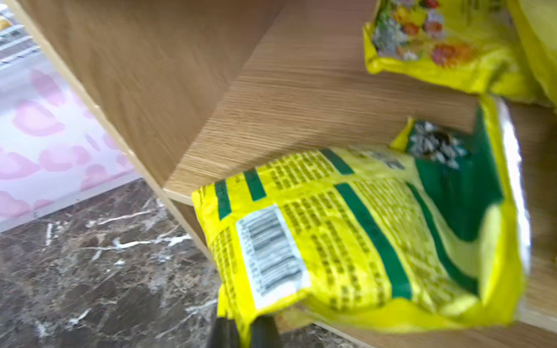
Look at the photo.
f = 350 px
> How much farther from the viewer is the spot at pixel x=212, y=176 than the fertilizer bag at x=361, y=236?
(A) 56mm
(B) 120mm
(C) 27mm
B
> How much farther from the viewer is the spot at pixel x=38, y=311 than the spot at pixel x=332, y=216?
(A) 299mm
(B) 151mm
A
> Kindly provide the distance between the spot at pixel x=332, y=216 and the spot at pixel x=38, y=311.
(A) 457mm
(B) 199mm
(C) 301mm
A
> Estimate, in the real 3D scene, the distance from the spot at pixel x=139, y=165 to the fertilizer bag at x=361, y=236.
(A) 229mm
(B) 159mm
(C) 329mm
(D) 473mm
B
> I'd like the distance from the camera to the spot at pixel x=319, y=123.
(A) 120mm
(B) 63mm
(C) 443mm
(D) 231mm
D
